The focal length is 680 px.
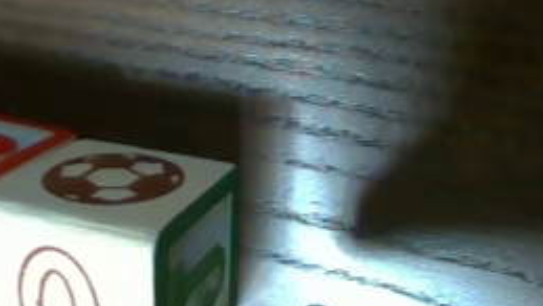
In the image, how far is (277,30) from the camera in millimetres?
105

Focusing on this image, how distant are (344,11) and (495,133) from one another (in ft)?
0.093

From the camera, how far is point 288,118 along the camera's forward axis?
4.29 inches

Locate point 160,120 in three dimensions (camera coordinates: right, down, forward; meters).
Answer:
(-0.019, -0.006, 0.117)

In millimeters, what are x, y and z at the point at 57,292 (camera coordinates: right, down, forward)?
(-29, 19, 95)

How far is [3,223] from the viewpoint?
9.5cm

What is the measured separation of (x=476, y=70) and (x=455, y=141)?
11 millimetres

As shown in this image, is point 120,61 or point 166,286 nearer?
point 166,286

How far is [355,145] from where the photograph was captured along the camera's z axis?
0.107m

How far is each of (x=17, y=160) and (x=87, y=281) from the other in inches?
1.06

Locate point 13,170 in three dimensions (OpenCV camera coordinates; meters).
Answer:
(-0.039, 0.003, 0.105)

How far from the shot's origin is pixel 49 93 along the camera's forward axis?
0.123 m

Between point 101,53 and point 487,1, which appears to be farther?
point 101,53

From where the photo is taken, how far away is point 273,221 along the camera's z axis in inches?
4.56

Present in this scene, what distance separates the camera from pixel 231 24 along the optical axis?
0.351 ft

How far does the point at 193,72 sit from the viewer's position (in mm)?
112

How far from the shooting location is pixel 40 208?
9.4 cm

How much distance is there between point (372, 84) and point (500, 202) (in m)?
0.026

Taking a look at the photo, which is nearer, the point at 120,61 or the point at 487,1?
the point at 487,1

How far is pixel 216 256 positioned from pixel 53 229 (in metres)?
0.027

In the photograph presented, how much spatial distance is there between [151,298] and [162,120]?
3.6 cm
